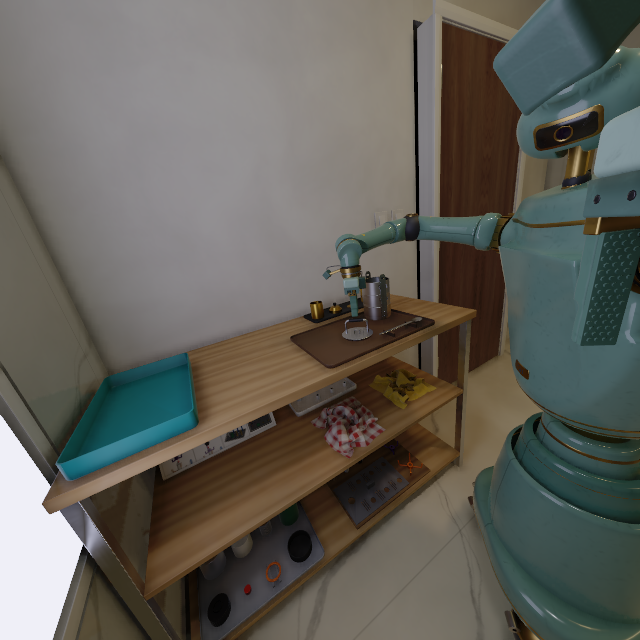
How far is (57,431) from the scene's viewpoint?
0.540m

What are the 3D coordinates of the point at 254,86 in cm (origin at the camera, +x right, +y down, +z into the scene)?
(-24.0, -85.6, 91.4)

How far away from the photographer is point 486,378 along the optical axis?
6.059ft

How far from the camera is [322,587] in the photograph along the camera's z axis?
2.932ft

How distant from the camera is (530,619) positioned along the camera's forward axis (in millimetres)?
622

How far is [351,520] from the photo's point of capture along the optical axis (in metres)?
0.987

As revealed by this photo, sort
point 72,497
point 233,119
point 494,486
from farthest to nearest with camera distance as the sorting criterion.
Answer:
point 233,119
point 494,486
point 72,497

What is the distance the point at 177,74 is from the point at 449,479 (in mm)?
1928

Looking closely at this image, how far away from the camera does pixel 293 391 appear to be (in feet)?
2.091

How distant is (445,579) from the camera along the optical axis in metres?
0.867

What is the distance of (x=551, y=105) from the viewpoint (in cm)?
38.2

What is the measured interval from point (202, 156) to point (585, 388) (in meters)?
1.213

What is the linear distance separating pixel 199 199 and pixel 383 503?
1.388 m

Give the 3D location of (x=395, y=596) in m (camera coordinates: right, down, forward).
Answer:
(0.256, 0.937, 0.845)

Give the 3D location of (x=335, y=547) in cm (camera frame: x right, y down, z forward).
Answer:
(5.7, 83.6, 91.6)

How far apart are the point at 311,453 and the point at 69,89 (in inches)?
52.03

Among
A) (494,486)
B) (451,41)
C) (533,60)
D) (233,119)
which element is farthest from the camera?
(451,41)

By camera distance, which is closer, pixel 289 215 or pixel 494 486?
pixel 494 486

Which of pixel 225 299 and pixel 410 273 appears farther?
pixel 410 273

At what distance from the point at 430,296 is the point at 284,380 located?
120.0 centimetres

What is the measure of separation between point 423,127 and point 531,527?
1.652 m

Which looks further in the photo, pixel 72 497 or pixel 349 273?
pixel 349 273

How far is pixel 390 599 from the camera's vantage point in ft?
2.758
